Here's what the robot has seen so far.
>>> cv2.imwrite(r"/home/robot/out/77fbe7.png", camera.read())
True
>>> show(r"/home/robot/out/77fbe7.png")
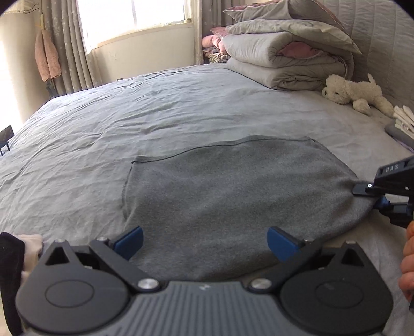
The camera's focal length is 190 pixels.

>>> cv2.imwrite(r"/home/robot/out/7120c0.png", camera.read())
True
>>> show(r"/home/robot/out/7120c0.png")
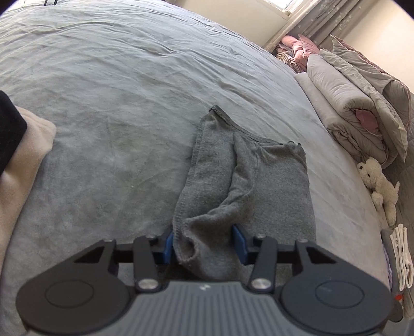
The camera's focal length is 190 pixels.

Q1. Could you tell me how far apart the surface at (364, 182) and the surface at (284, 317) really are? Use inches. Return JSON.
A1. {"value_in": 32}

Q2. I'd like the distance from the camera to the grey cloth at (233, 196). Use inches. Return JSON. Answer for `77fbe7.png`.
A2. {"value_in": 10}

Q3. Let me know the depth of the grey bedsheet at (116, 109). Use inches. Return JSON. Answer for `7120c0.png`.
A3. {"value_in": 8}

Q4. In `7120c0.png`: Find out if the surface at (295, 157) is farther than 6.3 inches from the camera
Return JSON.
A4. {"value": true}

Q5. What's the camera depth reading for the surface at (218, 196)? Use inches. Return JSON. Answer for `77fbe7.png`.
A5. {"value_in": 10}

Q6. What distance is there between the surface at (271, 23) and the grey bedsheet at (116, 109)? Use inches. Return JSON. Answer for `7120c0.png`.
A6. {"value_in": 95}

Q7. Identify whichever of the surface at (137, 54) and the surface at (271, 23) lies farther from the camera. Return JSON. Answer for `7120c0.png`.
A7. {"value": "surface at (271, 23)"}

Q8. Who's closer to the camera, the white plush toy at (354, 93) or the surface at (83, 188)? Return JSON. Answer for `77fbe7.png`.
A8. {"value": "surface at (83, 188)"}

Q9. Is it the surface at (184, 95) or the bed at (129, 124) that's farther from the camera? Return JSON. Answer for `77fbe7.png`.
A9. {"value": "surface at (184, 95)"}

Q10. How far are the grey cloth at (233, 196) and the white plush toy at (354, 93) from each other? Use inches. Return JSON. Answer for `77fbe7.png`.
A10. {"value_in": 26}

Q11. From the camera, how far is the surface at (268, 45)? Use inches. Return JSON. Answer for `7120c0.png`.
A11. {"value_in": 69}

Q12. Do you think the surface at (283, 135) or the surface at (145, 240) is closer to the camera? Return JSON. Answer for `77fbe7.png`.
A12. {"value": "surface at (145, 240)"}

